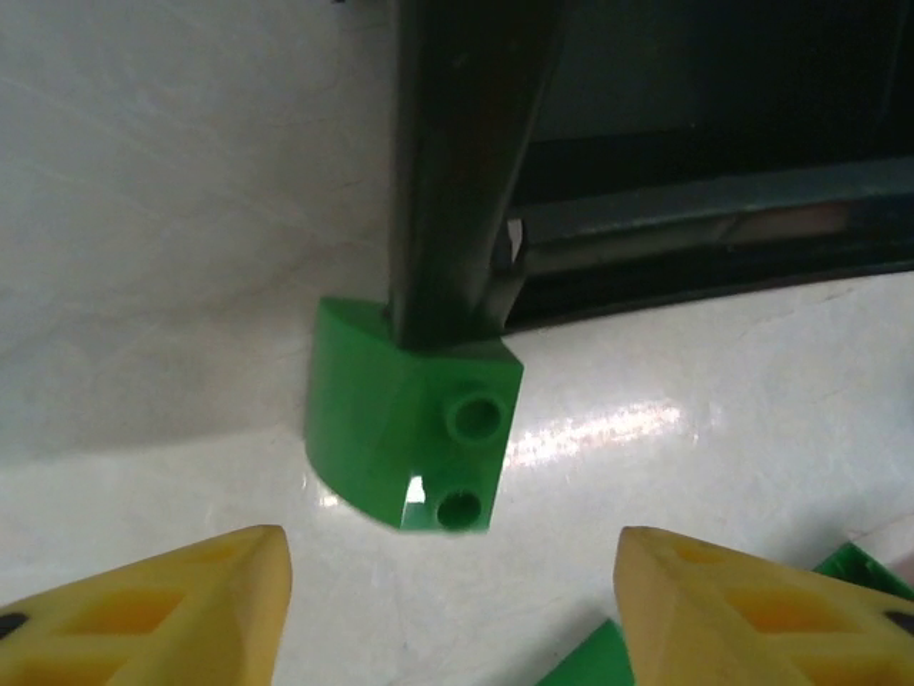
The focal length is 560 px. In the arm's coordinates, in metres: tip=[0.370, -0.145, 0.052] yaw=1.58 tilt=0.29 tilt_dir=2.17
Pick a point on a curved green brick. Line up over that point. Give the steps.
Curved green brick: pixel (407, 429)
Spot straight below the gripper: (417, 465)
Error right in the picture ≈ -0.007 m
Error up in the picture ≈ 0.024 m
Picture right, in the arm's axes = (cos(yaw), sin(yaw)) = (cos(1.58), sin(1.58)) = (-0.009, 1.000)
Picture up, in the arm's axes = (-sin(yaw), cos(yaw)) = (-1.000, -0.009)
Move = error right × picture right + error up × picture up = -0.007 × (-0.009, 1.000) + 0.024 × (-1.000, -0.009) = (-0.024, -0.007) m
New position = tip + move = (0.370, -0.145) + (-0.024, -0.007) = (0.346, -0.152) m
Length of the move = √((-0.024)² + (-0.007)²) = 0.025 m
Lined up before moving (within 0.02 m)? 0.025 ≥ 0.02, so no
